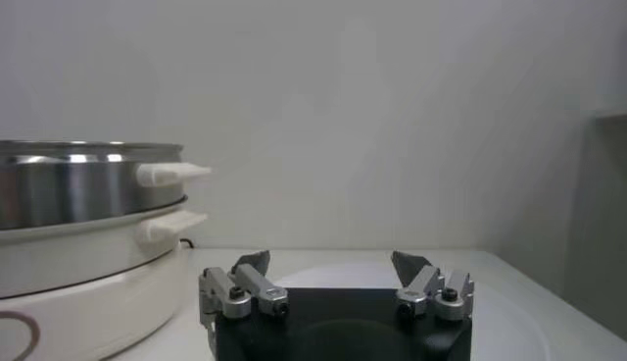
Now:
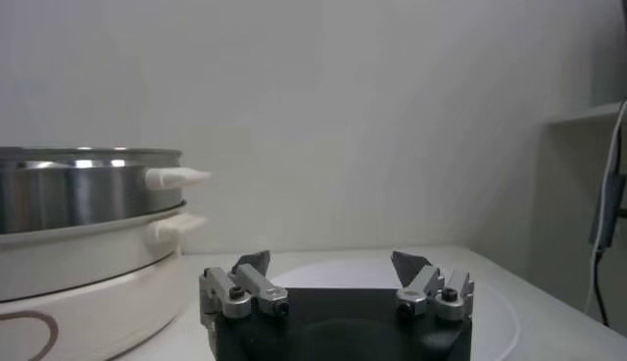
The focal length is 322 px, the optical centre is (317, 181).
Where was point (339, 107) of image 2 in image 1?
[356, 99]
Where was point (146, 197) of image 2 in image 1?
[140, 194]
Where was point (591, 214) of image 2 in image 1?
out of view
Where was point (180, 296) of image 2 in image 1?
[179, 296]
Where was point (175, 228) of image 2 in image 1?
[168, 227]
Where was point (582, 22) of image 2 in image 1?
out of view
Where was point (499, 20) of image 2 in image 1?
[539, 2]
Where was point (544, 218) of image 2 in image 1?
[582, 225]
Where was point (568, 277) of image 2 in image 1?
[609, 291]
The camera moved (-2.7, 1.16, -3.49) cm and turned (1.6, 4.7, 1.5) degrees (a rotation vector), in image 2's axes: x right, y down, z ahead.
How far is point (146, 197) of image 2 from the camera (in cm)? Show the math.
Match in image 1: (140, 194)
Lens distortion: small
Without the rotation = (140, 194) rotated by (-1.6, -4.7, -1.5) degrees = (104, 209)
Shift in x = 104 − 146 = -42 px
Pixels from centre = 104 − 317 = -213 px
Depth = (focal length × move right − pixels from centre × move ahead) / shift = (322 × (-2.7) − (-213) × (-3.49)) / (-42) = (-869.4 − 743.37) / (-42) = -1612.77 / (-42) = 38.4 cm
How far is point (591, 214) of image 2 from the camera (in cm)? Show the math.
Match in image 1: out of view, so can't triangulate
Depth by eye ≈ 75.9 cm
